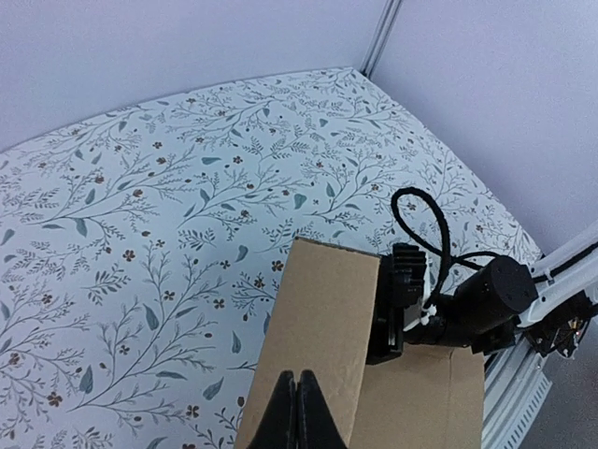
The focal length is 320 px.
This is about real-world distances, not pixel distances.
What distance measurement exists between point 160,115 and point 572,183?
878mm

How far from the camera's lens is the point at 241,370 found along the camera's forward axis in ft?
1.08

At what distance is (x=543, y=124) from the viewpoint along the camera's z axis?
536 mm

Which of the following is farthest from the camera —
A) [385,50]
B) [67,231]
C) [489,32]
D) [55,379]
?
[385,50]

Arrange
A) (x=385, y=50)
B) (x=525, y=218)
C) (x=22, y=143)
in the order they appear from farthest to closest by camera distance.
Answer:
(x=385, y=50), (x=525, y=218), (x=22, y=143)

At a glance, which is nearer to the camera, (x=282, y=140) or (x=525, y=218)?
(x=282, y=140)

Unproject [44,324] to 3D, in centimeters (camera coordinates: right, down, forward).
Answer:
(-30.7, 12.7, 29.1)

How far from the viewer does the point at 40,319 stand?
0.958 ft

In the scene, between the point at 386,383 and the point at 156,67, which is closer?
the point at 386,383

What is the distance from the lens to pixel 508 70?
55.4 centimetres

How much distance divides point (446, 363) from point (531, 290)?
7.26 inches

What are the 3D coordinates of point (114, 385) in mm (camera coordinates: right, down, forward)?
(-200, 182, 280)

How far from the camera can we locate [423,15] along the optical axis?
66.5 centimetres

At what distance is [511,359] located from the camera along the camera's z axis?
0.40m

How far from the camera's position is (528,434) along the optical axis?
32.6cm

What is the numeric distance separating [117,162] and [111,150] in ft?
0.11

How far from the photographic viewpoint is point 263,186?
0.49 metres

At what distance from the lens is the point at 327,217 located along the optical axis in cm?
48.7

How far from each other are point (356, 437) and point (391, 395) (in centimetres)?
6.9

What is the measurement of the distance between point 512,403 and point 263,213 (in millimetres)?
489

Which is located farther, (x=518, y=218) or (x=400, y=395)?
(x=518, y=218)

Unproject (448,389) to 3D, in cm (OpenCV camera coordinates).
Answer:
(20.0, 22.2, 34.5)

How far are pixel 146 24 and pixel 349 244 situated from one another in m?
0.51
